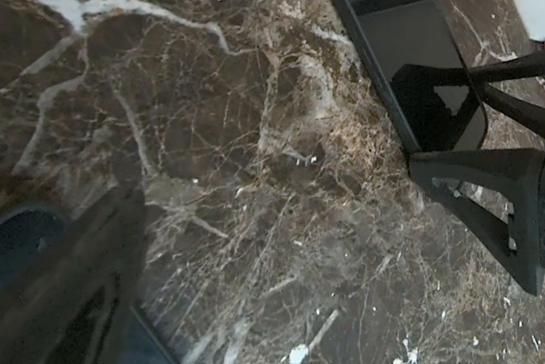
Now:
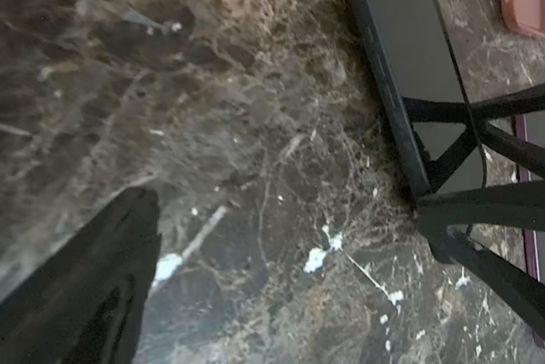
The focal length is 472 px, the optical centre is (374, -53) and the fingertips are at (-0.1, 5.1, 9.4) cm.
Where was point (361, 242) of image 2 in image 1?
[432, 359]
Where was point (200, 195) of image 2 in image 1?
[322, 299]
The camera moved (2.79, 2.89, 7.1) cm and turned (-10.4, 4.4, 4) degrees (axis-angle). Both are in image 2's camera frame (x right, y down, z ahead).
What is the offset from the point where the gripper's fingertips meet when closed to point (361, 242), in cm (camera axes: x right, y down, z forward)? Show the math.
Same point in image 1: (432, 359)
Lens distortion: small
With the camera's turn undone = (432, 359) rotated by (10.4, -4.4, -4) degrees = (413, 222)
Shift in x = 413 − 361 = 52 px
Pixels from centre = 413 − 374 = 39 px
Depth = (focal length × move right − pixels from centre × move ahead) / shift = (472 × 2.79 − 39 × 7.1) / 52 = (1316.88 − 276.9) / 52 = 1039.98 / 52 = 20.0 cm
Right of the camera ≈ -0.6 cm
Down from the camera ≈ 11.7 cm
From the fingertips = (right, down, depth) − fingertips = (-0.6, 11.7, 20.0) − (-0.1, 5.1, 9.4) = (-0.5, 6.6, 10.6) cm
Would the fingertips close on that exact spot? no
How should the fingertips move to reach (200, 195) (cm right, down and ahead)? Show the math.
Same point in image 1: (322, 299)
Lens distortion: small
With the camera's turn undone = (322, 299) rotated by (10.4, -4.4, -4) degrees = (312, 186)
Shift in x = 312 − 200 = 112 px
Pixels from centre = 312 − 374 = -62 px
Depth = (focal length × move right − pixels from centre × move ahead) / shift = (472 × 2.79 − (-62) × 7.1) / 112 = (1316.88 − (-440.2)) / 112 = 1757.08 / 112 = 15.7 cm
Right of the camera ≈ -5.8 cm
Down from the camera ≈ 7.7 cm
From the fingertips = (right, down, depth) − fingertips = (-5.8, 7.7, 15.7) − (-0.1, 5.1, 9.4) = (-5.7, 2.6, 6.3) cm
Would the fingertips close on that exact spot? no
